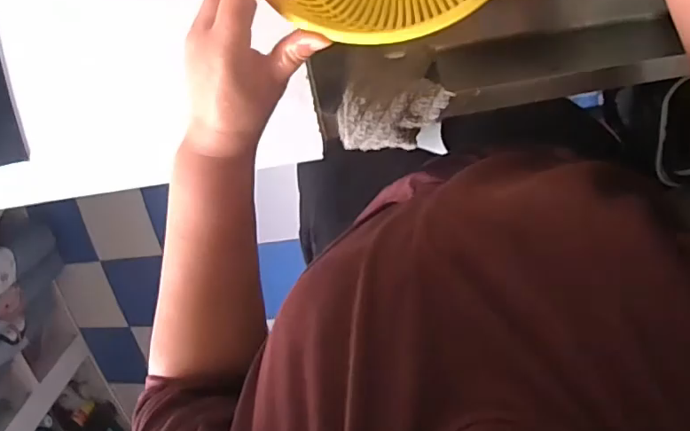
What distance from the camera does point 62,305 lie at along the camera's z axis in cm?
160.1

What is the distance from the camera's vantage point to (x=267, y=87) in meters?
0.347

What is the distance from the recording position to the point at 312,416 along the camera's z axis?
0.775 feet

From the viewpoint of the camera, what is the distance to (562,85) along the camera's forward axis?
515mm

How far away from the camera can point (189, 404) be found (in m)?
0.336

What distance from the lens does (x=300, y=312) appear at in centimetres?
28.5

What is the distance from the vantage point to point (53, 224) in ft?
4.665
